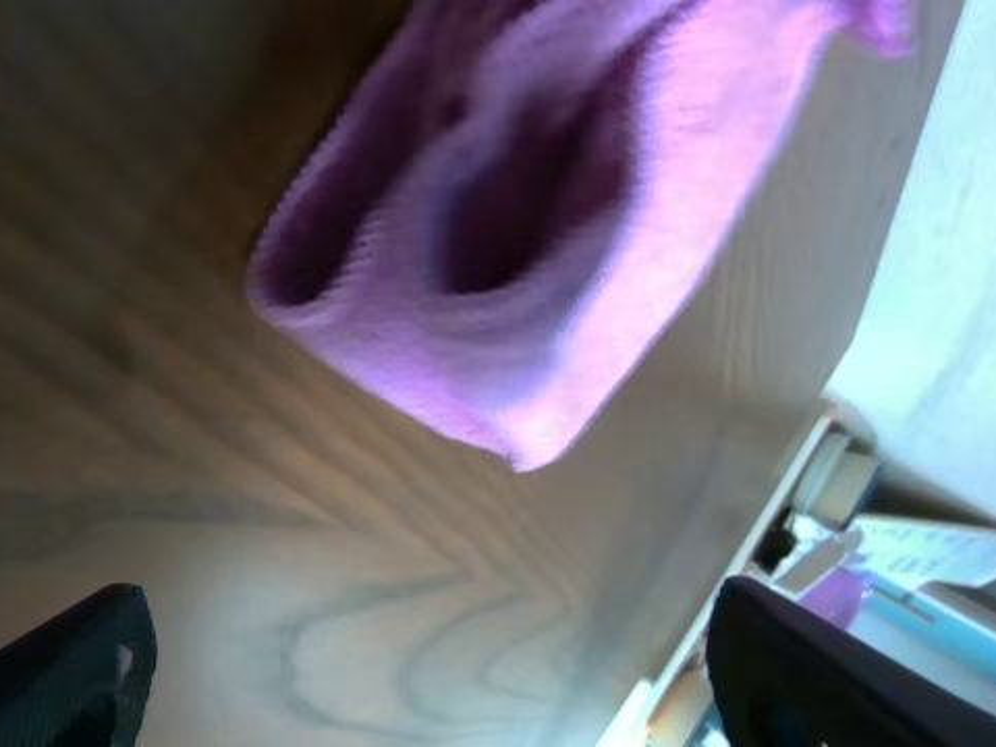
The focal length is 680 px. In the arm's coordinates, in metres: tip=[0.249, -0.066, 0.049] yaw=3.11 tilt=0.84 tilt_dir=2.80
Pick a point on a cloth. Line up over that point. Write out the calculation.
Cloth: at (499, 227)
Going straight down, the gripper lands at: (172, 405)
Gap right in the picture ≈ 0.047 m
Gap up in the picture ≈ 0.034 m
Picture right, in the arm's axes = (cos(yaw), sin(yaw)) = (cos(3.11), sin(3.11)) = (-1.000, 0.032)
Picture up, in the arm's axes = (-sin(yaw), cos(yaw)) = (-0.032, -1.000)
Move = gap right × picture right + gap up × picture up = 0.047 × (-1.000, 0.032) + 0.034 × (-0.032, -1.000) = (-0.048, -0.032) m
New position = tip + move = (0.249, -0.066) + (-0.048, -0.032) = (0.201, -0.098) m
Length of the move = √((-0.048)² + (-0.032)²) = 0.058 m
Already lined up (within 0.02 m)? 0.058 ≥ 0.02, so no
